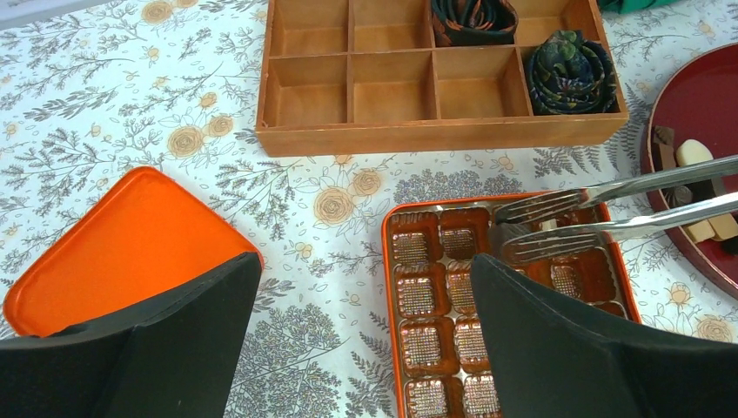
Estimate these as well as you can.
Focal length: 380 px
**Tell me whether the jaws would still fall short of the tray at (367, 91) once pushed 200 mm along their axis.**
Yes

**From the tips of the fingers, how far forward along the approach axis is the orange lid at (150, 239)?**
13.3 cm

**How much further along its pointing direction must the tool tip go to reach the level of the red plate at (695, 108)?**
25.2 cm

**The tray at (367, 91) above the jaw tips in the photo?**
Yes

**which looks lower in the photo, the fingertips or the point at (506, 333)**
The point at (506, 333)

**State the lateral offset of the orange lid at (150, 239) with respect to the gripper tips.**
Left: 21.4 cm

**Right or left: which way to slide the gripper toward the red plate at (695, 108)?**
Right

